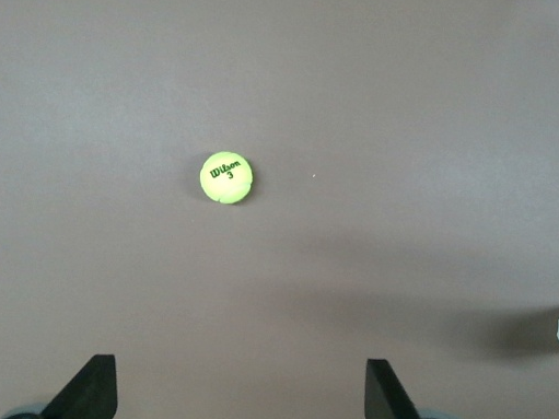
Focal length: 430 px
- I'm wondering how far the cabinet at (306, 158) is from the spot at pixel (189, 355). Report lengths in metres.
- There isn't a cabinet in this view.
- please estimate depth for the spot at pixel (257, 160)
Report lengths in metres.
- 0.604 metres
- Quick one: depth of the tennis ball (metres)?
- 0.542 metres
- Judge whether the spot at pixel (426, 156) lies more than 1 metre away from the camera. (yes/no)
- no
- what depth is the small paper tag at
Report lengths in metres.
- I don't see a small paper tag.
